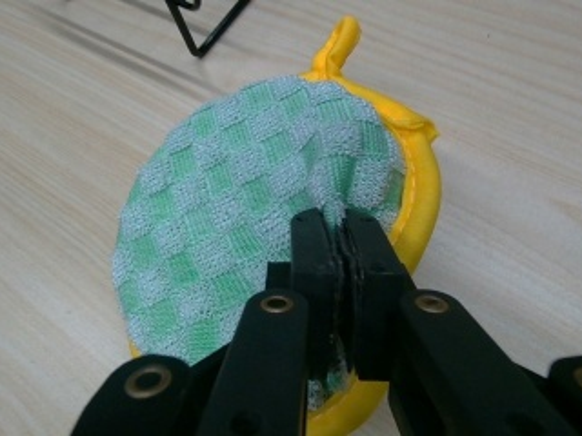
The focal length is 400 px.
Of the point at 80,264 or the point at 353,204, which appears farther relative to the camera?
the point at 80,264

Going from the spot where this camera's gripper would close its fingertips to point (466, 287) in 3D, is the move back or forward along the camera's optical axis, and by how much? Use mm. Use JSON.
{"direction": "forward", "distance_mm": 36}

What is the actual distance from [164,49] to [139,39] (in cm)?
1.9

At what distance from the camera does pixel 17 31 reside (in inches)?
9.26

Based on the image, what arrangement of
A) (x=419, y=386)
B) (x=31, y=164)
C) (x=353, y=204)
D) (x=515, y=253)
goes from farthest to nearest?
(x=31, y=164) → (x=515, y=253) → (x=353, y=204) → (x=419, y=386)

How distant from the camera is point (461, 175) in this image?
165 millimetres

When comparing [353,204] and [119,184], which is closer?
[353,204]

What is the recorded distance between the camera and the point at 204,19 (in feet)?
0.714

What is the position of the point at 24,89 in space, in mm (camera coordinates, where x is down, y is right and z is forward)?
(-70, -146, 217)

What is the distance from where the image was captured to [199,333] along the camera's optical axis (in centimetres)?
10.9

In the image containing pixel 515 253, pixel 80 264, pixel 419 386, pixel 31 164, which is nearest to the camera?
pixel 419 386

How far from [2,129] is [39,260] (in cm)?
8.2

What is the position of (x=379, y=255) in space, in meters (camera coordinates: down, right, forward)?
(0.008, 0.018, 0.080)

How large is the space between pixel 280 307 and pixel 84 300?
0.425 feet

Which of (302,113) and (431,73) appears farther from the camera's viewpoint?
(431,73)

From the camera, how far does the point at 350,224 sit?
9.4 centimetres

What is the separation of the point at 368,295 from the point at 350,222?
0.078ft

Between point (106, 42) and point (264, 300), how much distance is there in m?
0.212

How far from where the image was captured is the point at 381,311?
0.247 feet

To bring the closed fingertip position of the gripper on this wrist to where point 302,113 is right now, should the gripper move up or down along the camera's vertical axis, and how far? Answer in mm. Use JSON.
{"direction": "up", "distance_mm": 39}

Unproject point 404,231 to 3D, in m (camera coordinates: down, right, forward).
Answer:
(0.004, 0.032, 0.112)

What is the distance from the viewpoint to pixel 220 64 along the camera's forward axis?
0.672ft

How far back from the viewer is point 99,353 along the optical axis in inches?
6.24

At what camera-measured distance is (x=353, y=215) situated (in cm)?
9.9

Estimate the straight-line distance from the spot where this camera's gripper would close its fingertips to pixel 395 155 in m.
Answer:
0.033

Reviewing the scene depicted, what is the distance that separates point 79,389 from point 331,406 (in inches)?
4.57

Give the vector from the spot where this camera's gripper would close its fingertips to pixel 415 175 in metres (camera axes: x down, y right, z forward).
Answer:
(-0.020, 0.029, 0.011)
